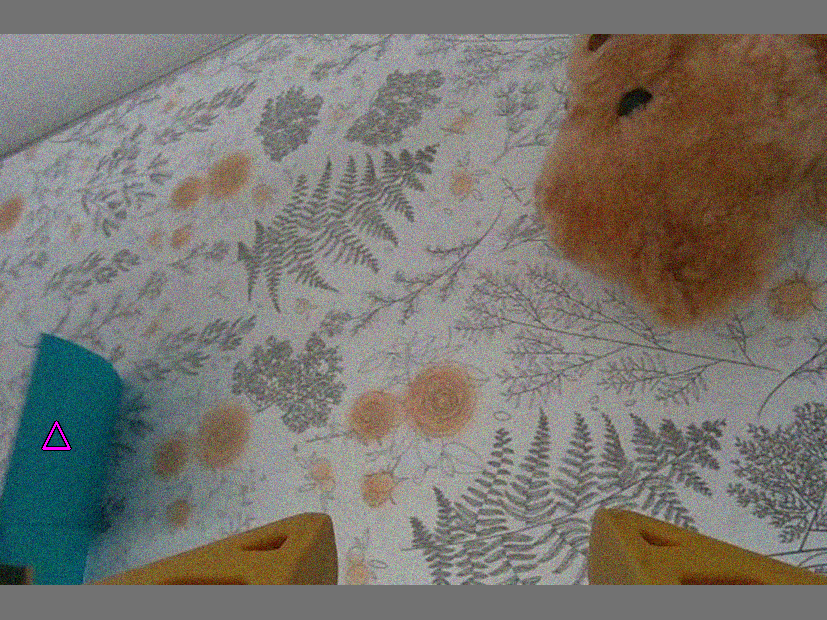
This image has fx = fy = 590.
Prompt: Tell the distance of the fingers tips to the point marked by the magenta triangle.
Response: roughly 34.0 cm

